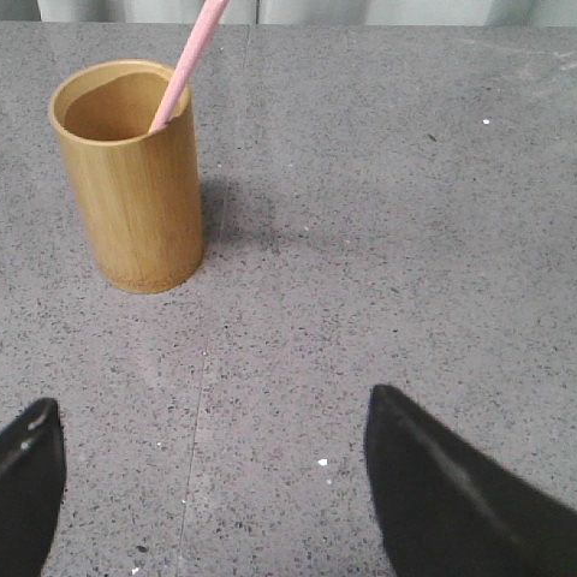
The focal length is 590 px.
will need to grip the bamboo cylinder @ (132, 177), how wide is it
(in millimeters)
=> 73 mm
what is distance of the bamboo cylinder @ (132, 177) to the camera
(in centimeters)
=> 32.2 cm
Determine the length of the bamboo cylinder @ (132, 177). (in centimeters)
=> 14.7 cm
